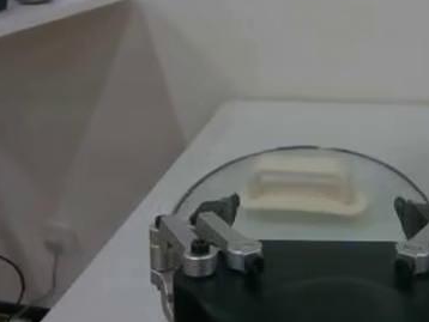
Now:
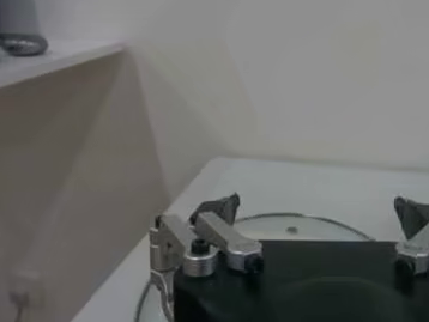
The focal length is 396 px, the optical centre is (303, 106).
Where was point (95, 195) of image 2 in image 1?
[115, 146]
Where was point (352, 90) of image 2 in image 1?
[363, 26]
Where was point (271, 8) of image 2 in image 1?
out of view
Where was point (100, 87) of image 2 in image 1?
[110, 38]
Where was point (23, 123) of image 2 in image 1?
[39, 79]
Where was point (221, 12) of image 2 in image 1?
out of view
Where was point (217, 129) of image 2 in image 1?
[229, 74]
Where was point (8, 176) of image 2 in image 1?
[31, 132]
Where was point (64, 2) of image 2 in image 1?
out of view
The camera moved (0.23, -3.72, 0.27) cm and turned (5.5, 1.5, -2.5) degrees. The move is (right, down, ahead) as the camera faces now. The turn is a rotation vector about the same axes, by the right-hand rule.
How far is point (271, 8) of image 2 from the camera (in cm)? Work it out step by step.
In image 1: out of view, so can't triangulate
Estimated depth ≈ 62.4 cm
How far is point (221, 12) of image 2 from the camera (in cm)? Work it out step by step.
In image 1: out of view, so can't triangulate
Estimated depth ≈ 63.8 cm
